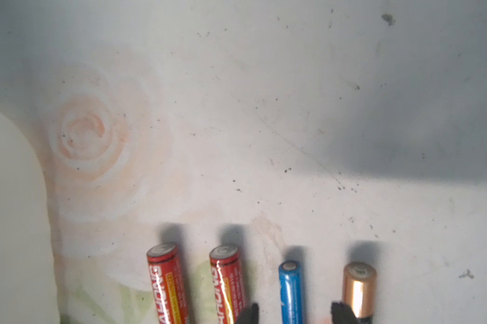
**tcp to the blue battery along the approach axis, how far
No need to be exact.**
Around 3 centimetres forward.

**pointing at the blue battery: required horizontal and vertical move
No need to be exact.**
Move the gripper 0 centimetres right and 4 centimetres down.

